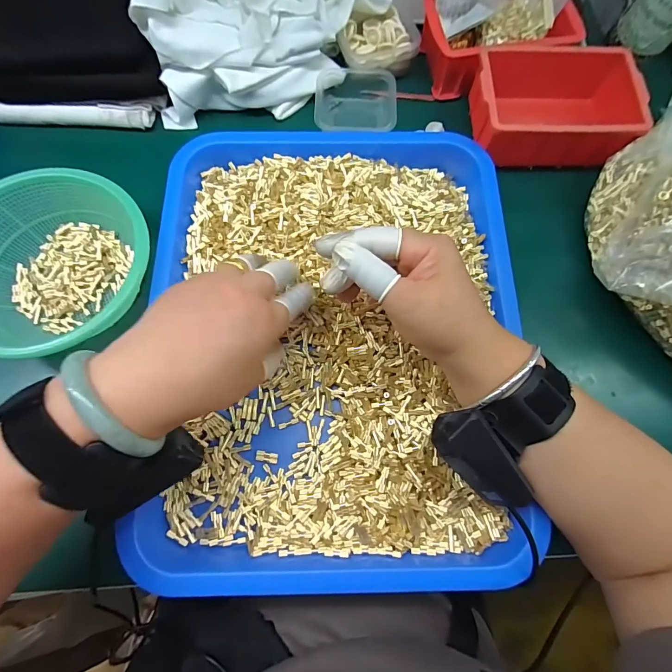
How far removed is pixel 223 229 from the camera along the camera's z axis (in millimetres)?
340

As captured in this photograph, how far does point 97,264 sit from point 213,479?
222 millimetres

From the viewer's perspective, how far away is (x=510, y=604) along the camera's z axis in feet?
2.957

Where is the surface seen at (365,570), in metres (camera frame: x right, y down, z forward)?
(0.021, 0.162, 0.248)

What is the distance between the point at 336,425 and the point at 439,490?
9.2cm

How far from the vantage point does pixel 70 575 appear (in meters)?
0.282

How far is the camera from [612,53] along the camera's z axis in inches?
14.33

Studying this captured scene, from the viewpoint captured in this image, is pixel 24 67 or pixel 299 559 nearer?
pixel 299 559

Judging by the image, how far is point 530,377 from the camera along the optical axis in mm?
220

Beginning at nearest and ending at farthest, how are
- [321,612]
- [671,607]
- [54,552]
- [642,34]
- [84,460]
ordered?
[84,460]
[671,607]
[54,552]
[321,612]
[642,34]

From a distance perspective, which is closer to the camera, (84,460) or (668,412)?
(84,460)

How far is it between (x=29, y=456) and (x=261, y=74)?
38.3 cm

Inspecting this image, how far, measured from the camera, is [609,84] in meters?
0.374

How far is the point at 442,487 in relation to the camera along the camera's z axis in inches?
10.59

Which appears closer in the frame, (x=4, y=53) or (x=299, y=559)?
(x=299, y=559)

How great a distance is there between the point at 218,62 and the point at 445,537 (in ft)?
1.500

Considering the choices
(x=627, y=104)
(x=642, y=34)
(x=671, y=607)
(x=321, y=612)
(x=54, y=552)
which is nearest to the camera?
(x=671, y=607)

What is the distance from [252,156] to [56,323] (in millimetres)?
235

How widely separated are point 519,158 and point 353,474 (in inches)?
13.46

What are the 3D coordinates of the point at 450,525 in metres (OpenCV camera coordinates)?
(0.084, 0.139, 0.263)

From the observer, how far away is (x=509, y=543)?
0.255 metres

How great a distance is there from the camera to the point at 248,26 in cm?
36.5

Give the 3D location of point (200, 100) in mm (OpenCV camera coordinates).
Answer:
(-139, -242, 395)
